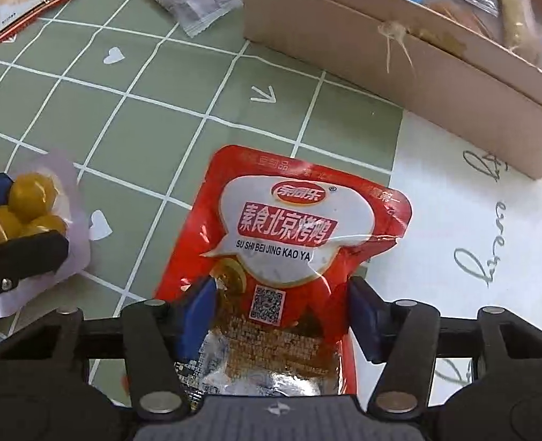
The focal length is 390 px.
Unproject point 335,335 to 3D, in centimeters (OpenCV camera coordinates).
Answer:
(2.0, 3.7, 12.4)

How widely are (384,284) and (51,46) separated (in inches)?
9.80

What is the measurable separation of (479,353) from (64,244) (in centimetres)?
16.1

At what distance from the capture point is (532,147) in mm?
180

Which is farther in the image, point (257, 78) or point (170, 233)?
point (257, 78)

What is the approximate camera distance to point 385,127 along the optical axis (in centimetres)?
20.4

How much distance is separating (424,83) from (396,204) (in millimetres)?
84

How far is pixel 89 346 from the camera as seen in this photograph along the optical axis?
0.08 meters

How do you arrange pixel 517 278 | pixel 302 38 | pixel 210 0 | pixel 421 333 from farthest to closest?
pixel 210 0 > pixel 302 38 > pixel 517 278 > pixel 421 333

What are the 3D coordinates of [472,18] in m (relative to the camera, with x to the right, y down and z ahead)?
(0.134, -0.131, 0.216)

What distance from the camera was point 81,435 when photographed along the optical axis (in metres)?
0.05

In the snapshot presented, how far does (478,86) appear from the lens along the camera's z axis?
6.66 inches

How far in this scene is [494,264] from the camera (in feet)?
0.58

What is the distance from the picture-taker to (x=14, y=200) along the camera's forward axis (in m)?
0.17

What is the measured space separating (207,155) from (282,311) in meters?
0.10

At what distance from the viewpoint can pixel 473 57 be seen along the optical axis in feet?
0.52

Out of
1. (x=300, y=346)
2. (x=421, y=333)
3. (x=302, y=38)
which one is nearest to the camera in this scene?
(x=421, y=333)

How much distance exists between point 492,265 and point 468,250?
0.01 meters

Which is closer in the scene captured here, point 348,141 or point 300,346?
point 300,346

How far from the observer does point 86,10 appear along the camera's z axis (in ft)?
0.77

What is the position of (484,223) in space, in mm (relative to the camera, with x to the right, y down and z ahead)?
(109, 3, 185)
